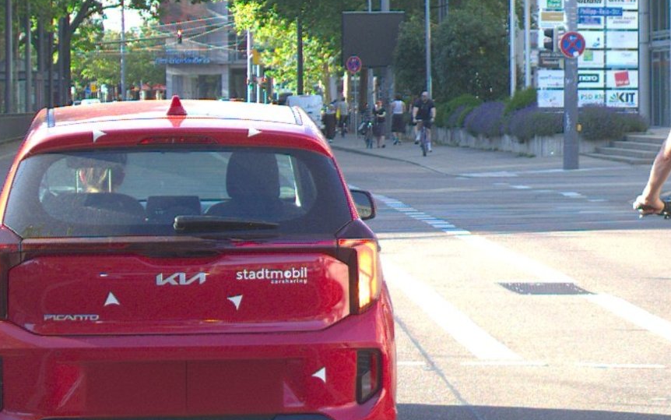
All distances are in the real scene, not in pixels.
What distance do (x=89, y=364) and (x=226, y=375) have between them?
1.55ft

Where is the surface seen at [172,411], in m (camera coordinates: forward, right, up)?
(9.25, -0.56, -0.69)

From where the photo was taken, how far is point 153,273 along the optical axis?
9.19m

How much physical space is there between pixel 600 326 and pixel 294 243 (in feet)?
28.8

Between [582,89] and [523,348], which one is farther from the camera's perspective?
[582,89]

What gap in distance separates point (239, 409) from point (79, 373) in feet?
1.85

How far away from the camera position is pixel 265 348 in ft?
30.4

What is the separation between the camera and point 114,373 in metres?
9.17

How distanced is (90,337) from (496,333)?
805cm

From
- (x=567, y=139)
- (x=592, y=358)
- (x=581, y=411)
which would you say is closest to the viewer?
(x=581, y=411)

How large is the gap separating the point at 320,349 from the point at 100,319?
765 millimetres

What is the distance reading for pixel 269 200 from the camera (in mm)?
9411

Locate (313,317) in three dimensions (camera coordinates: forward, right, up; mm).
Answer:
(9289, -77, -369)

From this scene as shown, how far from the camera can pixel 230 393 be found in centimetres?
928

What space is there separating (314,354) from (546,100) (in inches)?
2488

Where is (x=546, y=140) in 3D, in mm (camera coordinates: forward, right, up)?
(68557, 5443, 1765)

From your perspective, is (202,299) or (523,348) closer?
(202,299)

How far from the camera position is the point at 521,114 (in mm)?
73560

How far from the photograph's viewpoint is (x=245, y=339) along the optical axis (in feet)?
30.4

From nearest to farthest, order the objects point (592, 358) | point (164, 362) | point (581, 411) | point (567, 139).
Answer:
point (164, 362), point (581, 411), point (592, 358), point (567, 139)

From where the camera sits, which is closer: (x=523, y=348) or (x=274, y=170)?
(x=274, y=170)

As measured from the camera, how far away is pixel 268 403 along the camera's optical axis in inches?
367

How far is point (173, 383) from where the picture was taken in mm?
9264
